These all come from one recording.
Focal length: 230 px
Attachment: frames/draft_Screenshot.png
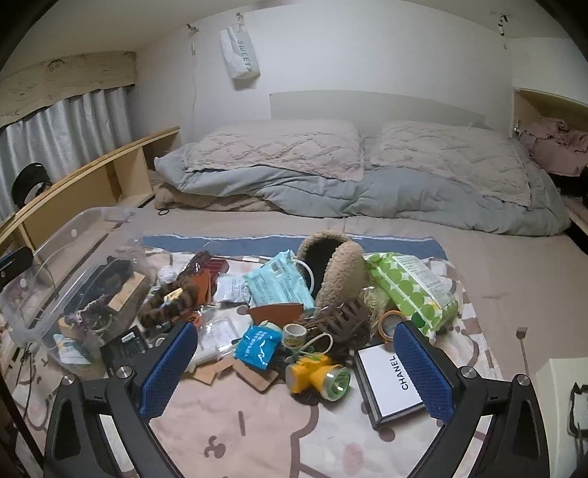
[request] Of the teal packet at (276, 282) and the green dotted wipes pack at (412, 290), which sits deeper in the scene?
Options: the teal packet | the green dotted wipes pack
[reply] the teal packet
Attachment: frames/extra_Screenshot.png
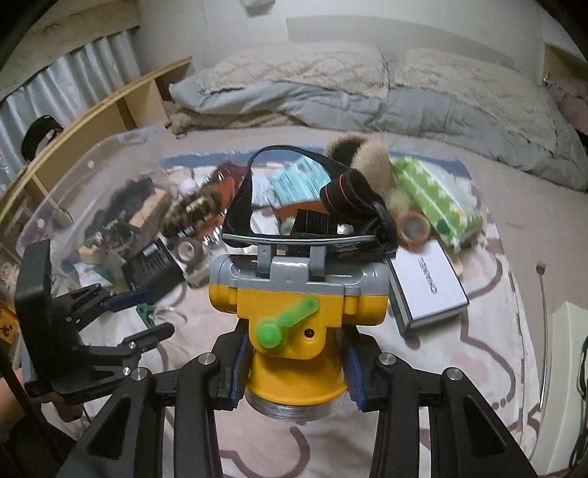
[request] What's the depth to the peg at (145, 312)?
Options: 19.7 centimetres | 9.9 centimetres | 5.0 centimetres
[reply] 19.7 centimetres
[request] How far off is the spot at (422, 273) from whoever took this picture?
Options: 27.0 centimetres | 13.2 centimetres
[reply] 27.0 centimetres
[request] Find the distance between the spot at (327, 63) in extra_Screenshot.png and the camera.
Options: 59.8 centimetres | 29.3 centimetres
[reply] 59.8 centimetres
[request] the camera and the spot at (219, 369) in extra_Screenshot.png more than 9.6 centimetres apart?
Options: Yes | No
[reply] No
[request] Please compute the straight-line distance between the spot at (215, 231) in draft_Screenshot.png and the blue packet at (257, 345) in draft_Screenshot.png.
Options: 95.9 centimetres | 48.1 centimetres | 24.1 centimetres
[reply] 48.1 centimetres
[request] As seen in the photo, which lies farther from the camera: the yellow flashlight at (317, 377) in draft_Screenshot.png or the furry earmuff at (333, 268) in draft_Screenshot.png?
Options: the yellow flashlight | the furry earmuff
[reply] the furry earmuff
